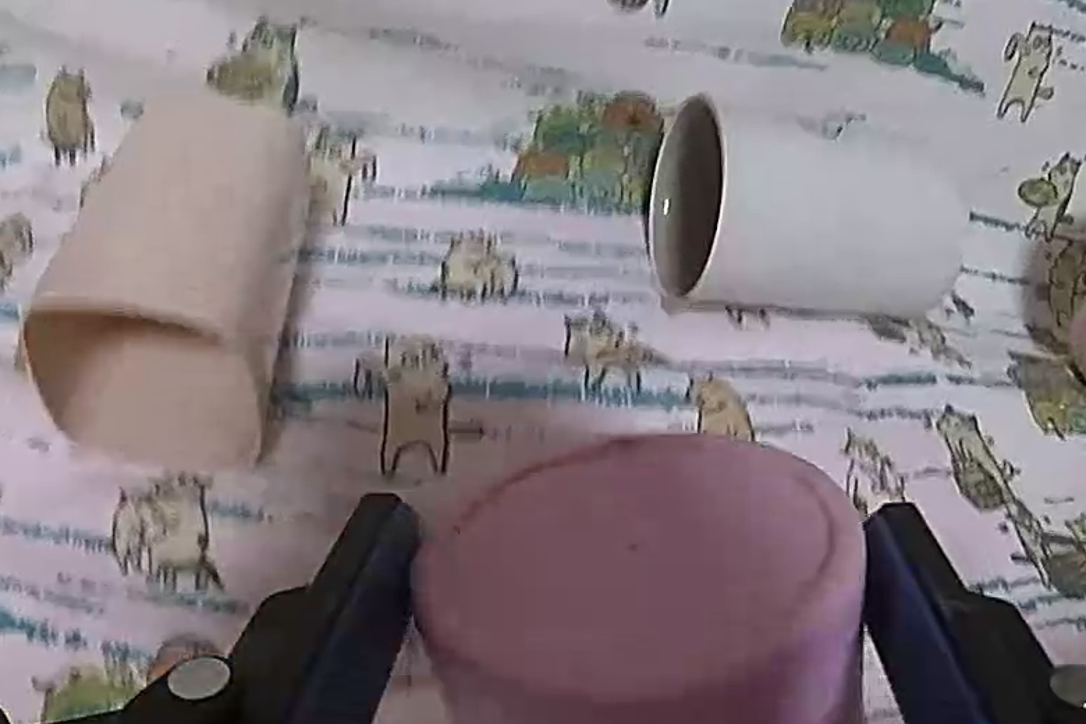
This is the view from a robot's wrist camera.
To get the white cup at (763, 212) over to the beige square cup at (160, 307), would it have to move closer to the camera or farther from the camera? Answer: Closer.
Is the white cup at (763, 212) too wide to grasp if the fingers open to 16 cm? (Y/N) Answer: N.
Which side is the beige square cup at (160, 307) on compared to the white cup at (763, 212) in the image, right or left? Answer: Left.
